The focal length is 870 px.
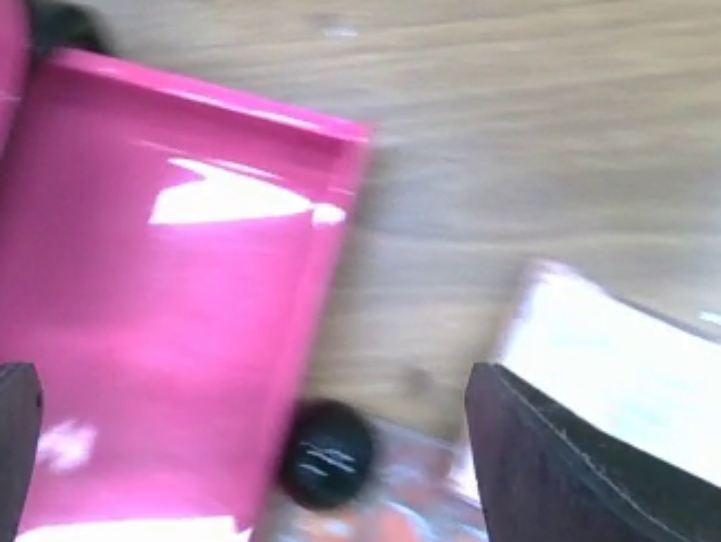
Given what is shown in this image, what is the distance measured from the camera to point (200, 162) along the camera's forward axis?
253 mm

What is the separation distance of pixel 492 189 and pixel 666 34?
6.8 cm

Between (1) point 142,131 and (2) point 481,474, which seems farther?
(1) point 142,131

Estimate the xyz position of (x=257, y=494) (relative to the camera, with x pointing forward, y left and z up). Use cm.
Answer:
(21.0, 2.5, -5.4)

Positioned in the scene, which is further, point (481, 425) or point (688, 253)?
point (688, 253)

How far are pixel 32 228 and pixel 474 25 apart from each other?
14.7 cm

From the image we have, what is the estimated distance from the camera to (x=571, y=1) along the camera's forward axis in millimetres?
262

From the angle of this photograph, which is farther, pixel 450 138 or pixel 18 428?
pixel 450 138

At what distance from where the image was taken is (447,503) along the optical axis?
0.251 m

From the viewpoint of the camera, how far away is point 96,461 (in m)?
0.252

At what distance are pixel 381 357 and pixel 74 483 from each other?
0.326ft

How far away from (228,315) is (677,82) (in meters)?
0.147

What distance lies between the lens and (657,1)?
0.856 ft

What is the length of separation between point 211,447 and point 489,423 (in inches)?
5.20

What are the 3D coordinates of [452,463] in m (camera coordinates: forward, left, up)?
(0.253, -0.026, -0.056)

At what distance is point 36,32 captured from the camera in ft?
0.678

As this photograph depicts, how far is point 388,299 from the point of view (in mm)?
261

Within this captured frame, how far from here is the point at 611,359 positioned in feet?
0.841

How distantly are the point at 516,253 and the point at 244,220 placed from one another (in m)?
0.081

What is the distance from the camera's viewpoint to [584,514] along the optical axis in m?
0.096

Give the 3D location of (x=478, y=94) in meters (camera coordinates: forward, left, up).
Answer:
(0.263, -0.035, 0.053)
